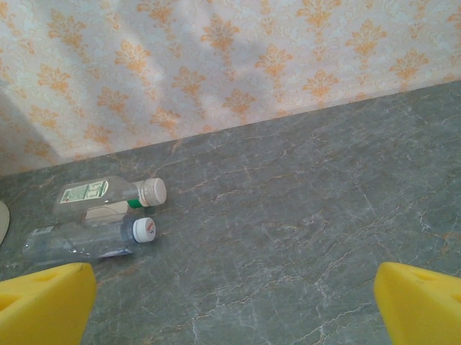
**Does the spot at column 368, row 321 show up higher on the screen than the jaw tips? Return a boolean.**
False

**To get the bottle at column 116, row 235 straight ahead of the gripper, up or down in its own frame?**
Down

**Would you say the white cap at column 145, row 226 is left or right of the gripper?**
Left

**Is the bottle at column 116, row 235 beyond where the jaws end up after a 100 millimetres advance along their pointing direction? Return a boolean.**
True

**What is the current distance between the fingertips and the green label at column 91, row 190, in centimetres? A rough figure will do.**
38 centimetres

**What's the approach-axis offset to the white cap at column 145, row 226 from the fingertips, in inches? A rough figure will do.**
9 inches

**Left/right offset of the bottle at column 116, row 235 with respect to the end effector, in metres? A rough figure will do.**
Left by 0.15 metres

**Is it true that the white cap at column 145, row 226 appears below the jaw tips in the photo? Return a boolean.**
False

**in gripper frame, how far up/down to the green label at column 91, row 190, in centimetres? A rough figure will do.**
Down by 14 centimetres

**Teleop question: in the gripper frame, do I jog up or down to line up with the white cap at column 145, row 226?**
Down

